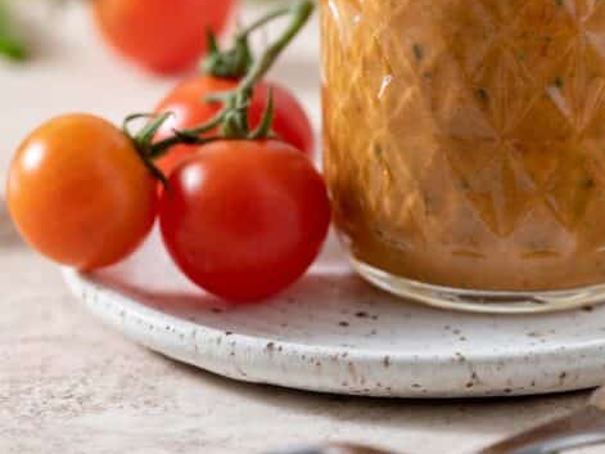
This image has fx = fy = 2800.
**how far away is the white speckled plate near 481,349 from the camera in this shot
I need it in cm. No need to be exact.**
49 cm

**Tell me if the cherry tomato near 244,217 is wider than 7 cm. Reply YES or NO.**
NO

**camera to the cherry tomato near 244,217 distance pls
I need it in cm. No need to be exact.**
50 cm

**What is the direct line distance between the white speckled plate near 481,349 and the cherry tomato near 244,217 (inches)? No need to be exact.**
2 in

